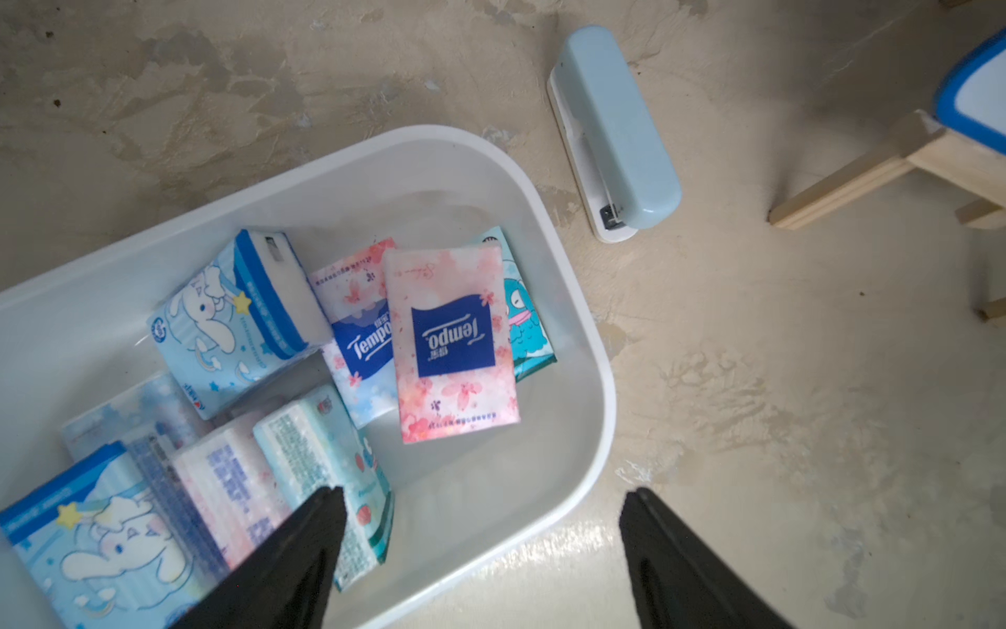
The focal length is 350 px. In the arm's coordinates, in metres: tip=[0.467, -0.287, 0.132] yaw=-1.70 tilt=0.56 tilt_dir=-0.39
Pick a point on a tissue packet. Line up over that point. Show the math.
Tissue packet: at (316, 448)
Spot straight below the gripper: (466, 439)
Offset right in the image ≈ -0.060 m
Offset up in the image ≈ -0.001 m
Image right, in the arm's axes = (cos(yaw), sin(yaw)) = (cos(-1.70), sin(-1.70)) = (-0.129, -0.992)
Image up, in the arm's axes = (-sin(yaw), cos(yaw)) = (0.992, -0.129)
Move = offset right × image right + offset up × image up = -0.060 × (-0.129, -0.992) + (-0.001) × (0.992, -0.129) = (0.007, 0.060) m
New position = tip + move = (0.467, -0.287) + (0.007, 0.060) = (0.474, -0.227) m
Distance to move = √(0.007² + 0.060²) = 0.060 m
Already lined up (within 0.02 m)? 0.060 ≥ 0.02, so no
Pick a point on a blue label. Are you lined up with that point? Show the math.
Blue label: at (456, 326)
Spot straight below the gripper: (466, 439)
Offset right in the image ≈ -0.005 m
Offset up in the image ≈ 0.045 m
Image right, in the arm's axes = (cos(yaw), sin(yaw)) = (cos(-1.70), sin(-1.70)) = (-0.129, -0.992)
Image up, in the arm's axes = (-sin(yaw), cos(yaw)) = (0.992, -0.129)
Move = offset right × image right + offset up × image up = -0.005 × (-0.129, -0.992) + 0.045 × (0.992, -0.129) = (0.045, -0.001) m
New position = tip + move = (0.467, -0.287) + (0.045, -0.001) = (0.512, -0.288) m
Distance to move = √(0.045² + (-0.001)²) = 0.045 m
Lined up (within 0.02 m)? 0.045 ≥ 0.02, so no
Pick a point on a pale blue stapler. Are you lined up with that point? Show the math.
Pale blue stapler: at (626, 177)
Spot straight below the gripper: (466, 439)
Offset right in the image ≈ 0.079 m
Offset up in the image ≈ 0.113 m
Image right, in the arm's axes = (cos(yaw), sin(yaw)) = (cos(-1.70), sin(-1.70)) = (-0.129, -0.992)
Image up, in the arm's axes = (-sin(yaw), cos(yaw)) = (0.992, -0.129)
Move = offset right × image right + offset up × image up = 0.079 × (-0.129, -0.992) + 0.113 × (0.992, -0.129) = (0.102, -0.093) m
New position = tip + move = (0.467, -0.287) + (0.102, -0.093) = (0.569, -0.380) m
Distance to move = √(0.102² + (-0.093)²) = 0.138 m
Lined up (within 0.02 m)? 0.138 ≥ 0.02, so no
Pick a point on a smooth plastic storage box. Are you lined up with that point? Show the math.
Smooth plastic storage box: at (372, 182)
Spot straight below the gripper: (466, 439)
Offset right in the image ≈ -0.042 m
Offset up in the image ≈ 0.104 m
Image right, in the arm's axes = (cos(yaw), sin(yaw)) = (cos(-1.70), sin(-1.70)) = (-0.129, -0.992)
Image up, in the arm's axes = (-sin(yaw), cos(yaw)) = (0.992, -0.129)
Move = offset right × image right + offset up × image up = -0.042 × (-0.129, -0.992) + 0.104 × (0.992, -0.129) = (0.109, 0.028) m
New position = tip + move = (0.467, -0.287) + (0.109, 0.028) = (0.576, -0.259) m
Distance to move = √(0.109² + 0.028²) = 0.113 m
Lined up (within 0.02 m)? 0.113 ≥ 0.02, so no
